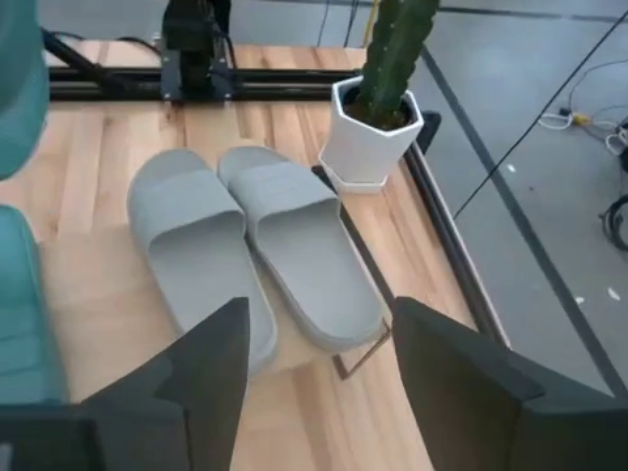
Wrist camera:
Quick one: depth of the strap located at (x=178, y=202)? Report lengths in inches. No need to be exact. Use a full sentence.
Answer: The z-distance from the camera to the strap located at (x=178, y=202) is 15 inches.
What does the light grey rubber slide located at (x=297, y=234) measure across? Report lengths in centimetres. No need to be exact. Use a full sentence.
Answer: The breadth of the light grey rubber slide located at (x=297, y=234) is about 9 centimetres.
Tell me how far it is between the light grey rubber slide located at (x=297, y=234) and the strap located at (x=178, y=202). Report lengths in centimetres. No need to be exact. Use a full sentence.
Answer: The 3D distance between the light grey rubber slide located at (x=297, y=234) and the strap located at (x=178, y=202) comes to 12 centimetres.
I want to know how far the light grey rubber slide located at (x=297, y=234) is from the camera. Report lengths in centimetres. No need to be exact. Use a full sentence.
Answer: Relative to the camera, the light grey rubber slide located at (x=297, y=234) sits at a depth of 43 centimetres.
